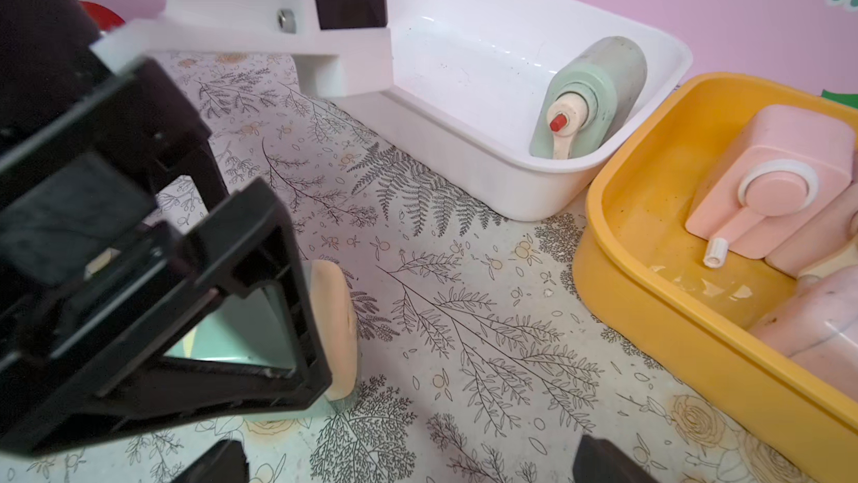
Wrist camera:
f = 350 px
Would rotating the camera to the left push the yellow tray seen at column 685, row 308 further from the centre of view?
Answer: Yes.
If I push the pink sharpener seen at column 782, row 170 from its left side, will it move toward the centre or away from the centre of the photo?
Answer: Away from the centre.
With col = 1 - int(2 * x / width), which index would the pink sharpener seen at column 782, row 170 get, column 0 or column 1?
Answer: Column 0.
